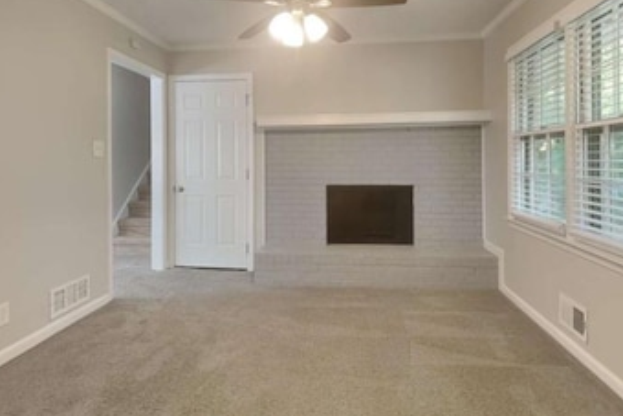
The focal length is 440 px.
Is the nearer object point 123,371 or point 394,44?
point 123,371

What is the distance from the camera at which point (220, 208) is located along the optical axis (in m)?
4.81

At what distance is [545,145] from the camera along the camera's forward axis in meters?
3.21

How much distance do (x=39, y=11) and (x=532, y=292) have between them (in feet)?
13.0

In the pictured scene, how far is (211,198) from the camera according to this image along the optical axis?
4.81 metres

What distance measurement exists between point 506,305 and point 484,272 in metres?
0.49

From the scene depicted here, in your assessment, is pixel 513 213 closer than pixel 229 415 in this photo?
No

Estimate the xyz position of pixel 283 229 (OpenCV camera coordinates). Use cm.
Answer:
(-31, 20, 479)

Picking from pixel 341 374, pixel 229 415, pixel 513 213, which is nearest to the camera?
pixel 229 415

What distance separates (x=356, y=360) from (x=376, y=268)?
5.19 ft

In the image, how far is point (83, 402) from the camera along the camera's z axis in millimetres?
2286

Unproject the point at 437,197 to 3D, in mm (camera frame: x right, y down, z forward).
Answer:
(1279, -143, 4589)

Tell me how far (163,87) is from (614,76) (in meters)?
4.01

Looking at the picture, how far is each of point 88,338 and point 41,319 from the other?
0.32 metres

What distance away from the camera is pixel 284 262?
4361 mm

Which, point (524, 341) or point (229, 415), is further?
point (524, 341)

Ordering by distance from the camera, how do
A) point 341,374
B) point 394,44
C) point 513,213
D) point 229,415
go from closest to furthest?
1. point 229,415
2. point 341,374
3. point 513,213
4. point 394,44

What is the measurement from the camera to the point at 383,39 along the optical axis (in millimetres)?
4387

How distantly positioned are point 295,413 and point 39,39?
2.72 m

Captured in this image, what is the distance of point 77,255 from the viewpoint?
3.33 metres

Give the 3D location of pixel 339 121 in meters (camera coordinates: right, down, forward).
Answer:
(0.28, -0.88, 4.37)

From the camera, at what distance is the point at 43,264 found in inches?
116

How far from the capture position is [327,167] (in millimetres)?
4682
